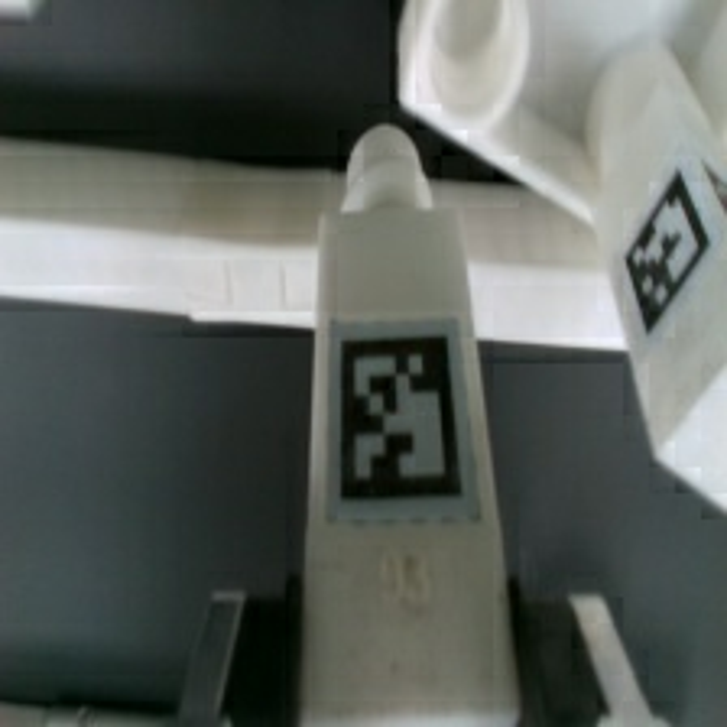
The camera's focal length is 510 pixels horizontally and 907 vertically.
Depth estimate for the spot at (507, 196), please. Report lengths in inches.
7.6

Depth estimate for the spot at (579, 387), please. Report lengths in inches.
9.5

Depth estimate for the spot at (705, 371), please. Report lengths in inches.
4.7

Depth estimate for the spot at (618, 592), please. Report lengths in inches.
12.0

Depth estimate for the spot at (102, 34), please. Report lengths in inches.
7.2

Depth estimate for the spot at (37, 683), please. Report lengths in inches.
14.4

